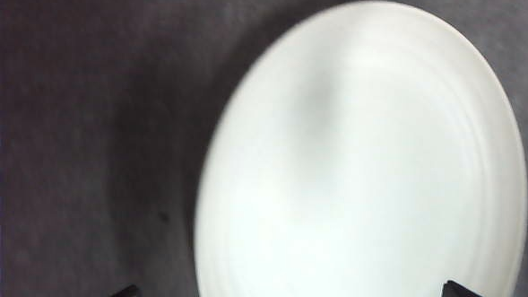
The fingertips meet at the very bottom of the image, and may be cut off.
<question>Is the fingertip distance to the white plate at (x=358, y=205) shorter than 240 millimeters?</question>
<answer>yes</answer>
